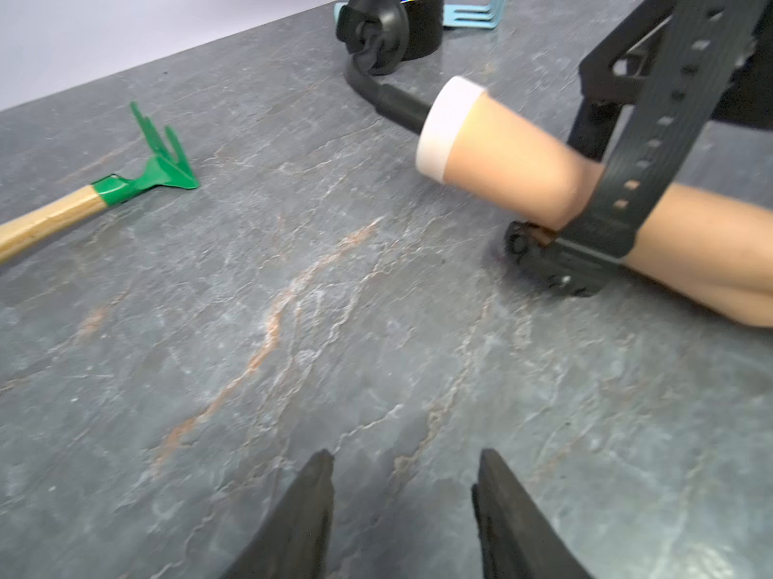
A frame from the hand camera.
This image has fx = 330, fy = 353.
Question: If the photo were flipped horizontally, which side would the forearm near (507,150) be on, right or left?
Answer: left

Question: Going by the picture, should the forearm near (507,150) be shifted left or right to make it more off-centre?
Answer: right

